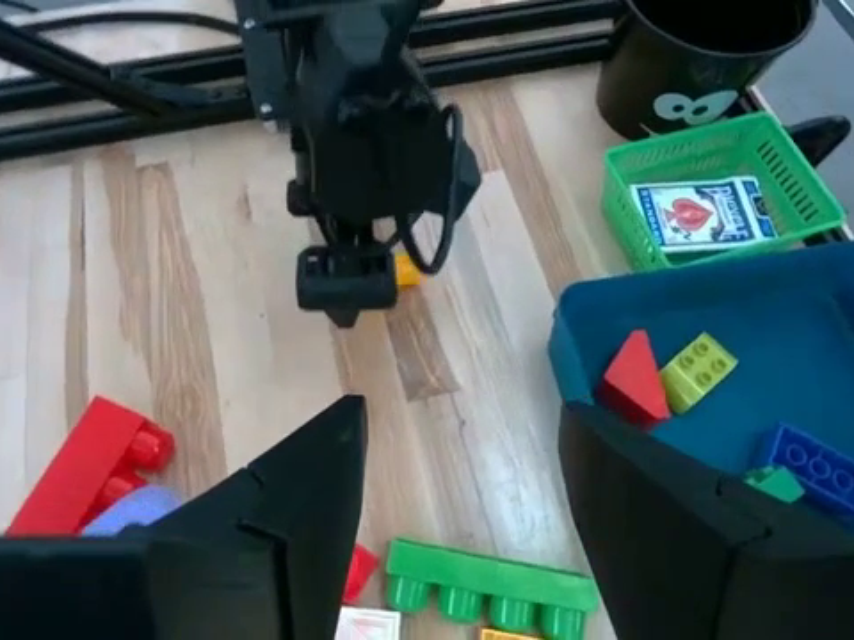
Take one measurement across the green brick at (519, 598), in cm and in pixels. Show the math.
Actual size ≈ 12.7 cm
Edges: (384, 571), (594, 613)
Size in the image = √((594 - 384)² + (613 - 571)²) = 214 px
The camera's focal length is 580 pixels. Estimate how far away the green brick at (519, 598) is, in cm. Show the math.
Depth = focal length × actual size / size in the image = 580 × 12.7 / 214 = 34.4 cm
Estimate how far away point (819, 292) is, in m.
0.449
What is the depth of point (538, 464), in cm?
39.9
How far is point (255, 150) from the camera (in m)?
0.504
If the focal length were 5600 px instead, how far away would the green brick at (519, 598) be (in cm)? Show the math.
Depth = focal length × actual size / size in the image = 5600 × 12.7 / 214 = 332.3 cm
